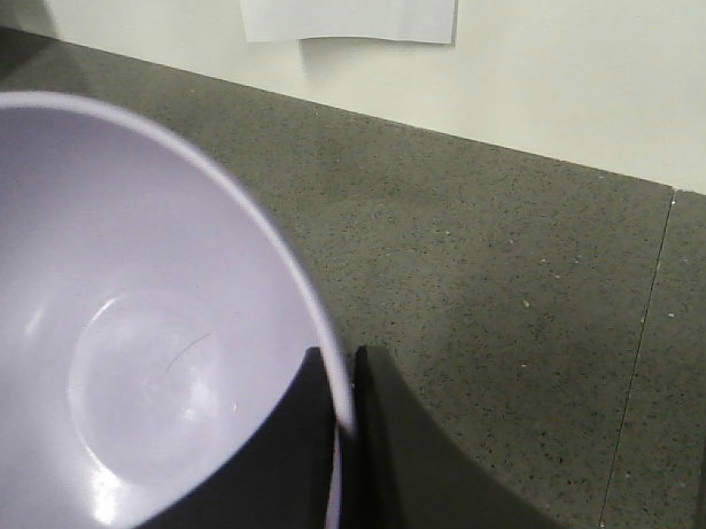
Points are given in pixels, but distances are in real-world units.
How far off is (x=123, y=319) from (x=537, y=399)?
13.75 inches

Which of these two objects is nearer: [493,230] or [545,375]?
[545,375]

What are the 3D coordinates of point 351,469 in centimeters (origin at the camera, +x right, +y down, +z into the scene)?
(0.0, 3.3, 9.3)

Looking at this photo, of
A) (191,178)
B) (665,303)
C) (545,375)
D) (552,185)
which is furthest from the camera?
(552,185)

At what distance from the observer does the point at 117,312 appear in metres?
0.161

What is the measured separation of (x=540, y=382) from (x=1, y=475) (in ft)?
1.226

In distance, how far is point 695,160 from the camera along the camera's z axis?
0.527 metres

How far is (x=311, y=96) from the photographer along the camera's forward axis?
690 millimetres

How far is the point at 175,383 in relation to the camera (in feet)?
0.517

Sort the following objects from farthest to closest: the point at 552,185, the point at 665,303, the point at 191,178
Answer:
the point at 552,185 > the point at 665,303 > the point at 191,178

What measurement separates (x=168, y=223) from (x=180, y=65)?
2.283ft

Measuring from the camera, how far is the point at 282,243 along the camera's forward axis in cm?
11.2

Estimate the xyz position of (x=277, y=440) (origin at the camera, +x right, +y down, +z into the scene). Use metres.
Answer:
(-0.011, 0.025, 0.081)

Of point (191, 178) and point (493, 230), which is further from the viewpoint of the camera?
point (493, 230)

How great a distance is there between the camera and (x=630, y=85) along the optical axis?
50.6 centimetres

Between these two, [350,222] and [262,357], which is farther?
[350,222]

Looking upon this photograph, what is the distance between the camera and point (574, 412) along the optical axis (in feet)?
1.386

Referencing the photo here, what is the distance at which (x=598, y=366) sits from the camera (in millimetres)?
444

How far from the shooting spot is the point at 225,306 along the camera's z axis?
152mm

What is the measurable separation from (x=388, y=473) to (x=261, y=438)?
2.0cm

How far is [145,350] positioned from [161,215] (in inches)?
1.61

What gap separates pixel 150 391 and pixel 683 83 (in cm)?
50.7

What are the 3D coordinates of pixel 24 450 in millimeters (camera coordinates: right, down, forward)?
(-90, 51, 156)
